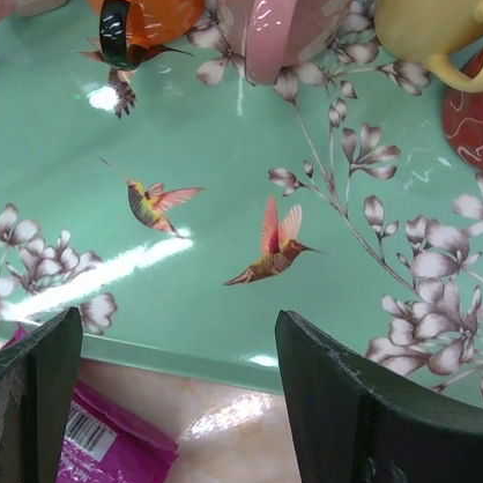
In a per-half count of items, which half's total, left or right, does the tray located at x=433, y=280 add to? right
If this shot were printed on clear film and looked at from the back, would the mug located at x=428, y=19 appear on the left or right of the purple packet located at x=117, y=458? left
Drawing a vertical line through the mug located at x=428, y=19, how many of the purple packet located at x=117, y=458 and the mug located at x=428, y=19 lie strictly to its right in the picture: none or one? none
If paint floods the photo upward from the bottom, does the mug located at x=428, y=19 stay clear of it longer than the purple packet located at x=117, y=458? yes
